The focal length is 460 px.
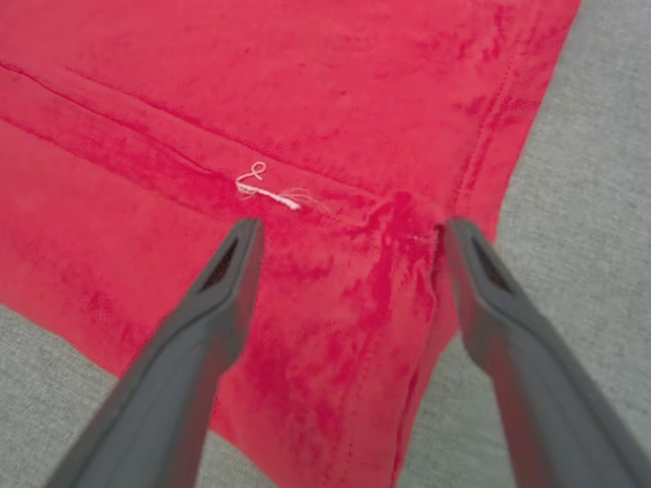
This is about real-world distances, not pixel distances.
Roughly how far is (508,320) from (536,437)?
20 millimetres

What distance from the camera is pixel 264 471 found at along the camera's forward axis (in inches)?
5.63

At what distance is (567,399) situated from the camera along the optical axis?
0.07 meters

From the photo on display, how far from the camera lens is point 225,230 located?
0.523 ft

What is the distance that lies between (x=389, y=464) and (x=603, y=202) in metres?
0.12

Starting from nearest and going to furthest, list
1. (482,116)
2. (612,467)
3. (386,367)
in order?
(612,467), (386,367), (482,116)

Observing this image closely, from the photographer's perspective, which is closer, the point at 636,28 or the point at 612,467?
the point at 612,467

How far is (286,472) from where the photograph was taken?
0.14m

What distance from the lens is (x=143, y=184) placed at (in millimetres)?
168

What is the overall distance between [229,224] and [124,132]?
5.7 cm

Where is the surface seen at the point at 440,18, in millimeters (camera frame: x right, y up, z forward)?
(48, 96, 186)

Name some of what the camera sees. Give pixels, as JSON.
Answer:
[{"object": "little loose white thread", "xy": [252, 190]}]

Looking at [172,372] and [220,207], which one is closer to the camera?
[172,372]

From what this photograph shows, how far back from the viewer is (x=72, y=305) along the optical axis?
162 millimetres

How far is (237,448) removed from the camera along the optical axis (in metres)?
0.15

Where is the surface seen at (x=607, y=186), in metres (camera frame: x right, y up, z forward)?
(0.109, 0.022, 0.170)

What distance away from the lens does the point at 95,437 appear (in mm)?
65

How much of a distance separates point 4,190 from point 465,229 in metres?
0.17
